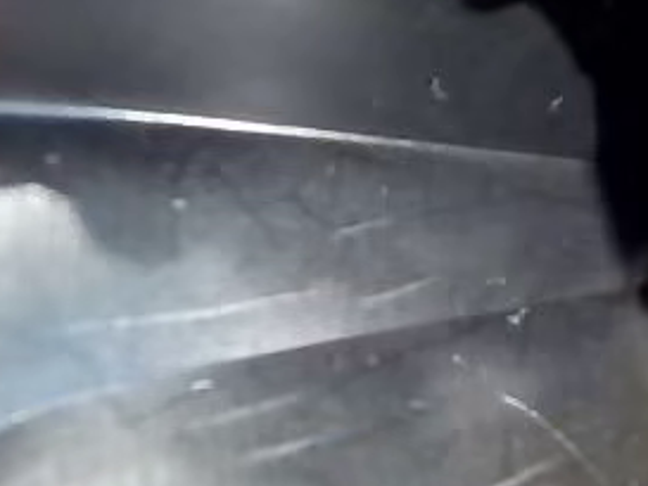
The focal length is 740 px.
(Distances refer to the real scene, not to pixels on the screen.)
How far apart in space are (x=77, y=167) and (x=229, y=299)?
2.6 cm

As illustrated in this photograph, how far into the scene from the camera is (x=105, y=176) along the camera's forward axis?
10.5 cm

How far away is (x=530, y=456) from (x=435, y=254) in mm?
34

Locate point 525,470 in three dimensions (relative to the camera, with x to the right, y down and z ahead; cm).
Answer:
(2.8, 3.2, 10.0)

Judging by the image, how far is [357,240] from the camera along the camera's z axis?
0.366ft

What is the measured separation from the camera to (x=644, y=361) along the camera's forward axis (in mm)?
122

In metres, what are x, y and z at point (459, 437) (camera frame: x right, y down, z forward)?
(0.019, 0.027, 0.100)

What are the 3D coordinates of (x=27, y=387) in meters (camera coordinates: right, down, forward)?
(-0.032, 0.016, 0.088)

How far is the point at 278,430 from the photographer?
94 millimetres

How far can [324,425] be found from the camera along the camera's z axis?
0.096 metres

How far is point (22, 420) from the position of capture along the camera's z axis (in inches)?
3.45

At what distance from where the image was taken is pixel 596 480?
10.2cm

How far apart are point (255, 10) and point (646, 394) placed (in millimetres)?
85

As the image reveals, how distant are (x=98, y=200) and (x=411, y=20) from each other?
0.166ft

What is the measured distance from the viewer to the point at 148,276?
10.0cm

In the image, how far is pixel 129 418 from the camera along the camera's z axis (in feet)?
0.296

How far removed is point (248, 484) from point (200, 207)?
1.52 inches
